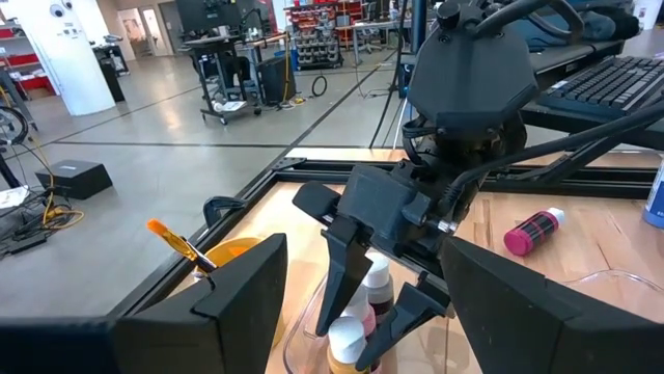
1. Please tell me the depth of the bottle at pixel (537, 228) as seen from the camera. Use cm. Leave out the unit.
43.9
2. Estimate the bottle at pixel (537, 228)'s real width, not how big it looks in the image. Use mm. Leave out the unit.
32
